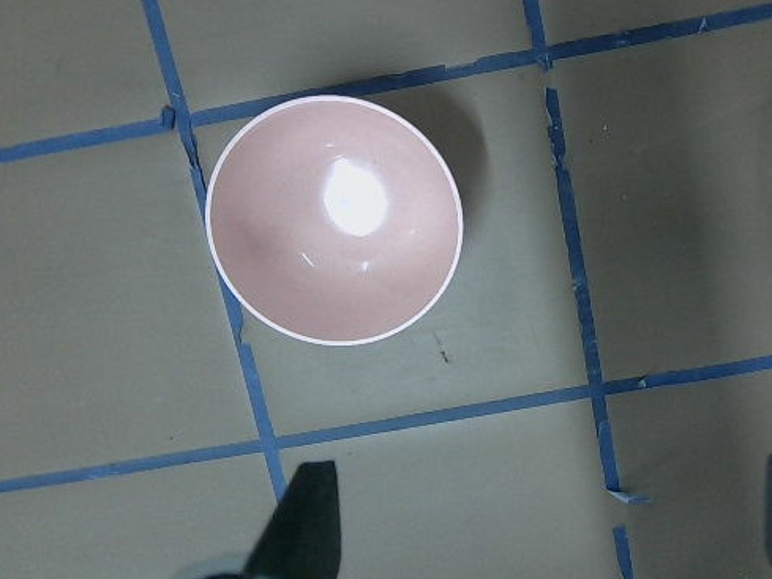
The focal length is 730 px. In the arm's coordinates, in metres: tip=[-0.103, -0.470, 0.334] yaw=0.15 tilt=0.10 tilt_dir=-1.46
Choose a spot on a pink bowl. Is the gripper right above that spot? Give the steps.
Pink bowl: at (333, 207)
Going straight down, the gripper lands at: (510, 200)
Offset right in the image ≈ -0.117 m
Offset up in the image ≈ -0.002 m
Image right, in the arm's axes = (cos(yaw), sin(yaw)) = (cos(0.15), sin(0.15)) = (0.989, 0.149)
Image up, in the arm's axes = (-sin(yaw), cos(yaw)) = (-0.149, 0.989)
Move = offset right × image right + offset up × image up = -0.117 × (0.989, 0.149) + (-0.002) × (-0.149, 0.989) = (-0.115, -0.019) m
Target = tip + move = (-0.103, -0.470) + (-0.115, -0.019) = (-0.218, -0.489) m
Length of the move = √((-0.115)² + (-0.019)²) = 0.117 m
Lined up (within 0.02 m)? 0.117 ≥ 0.02, so no
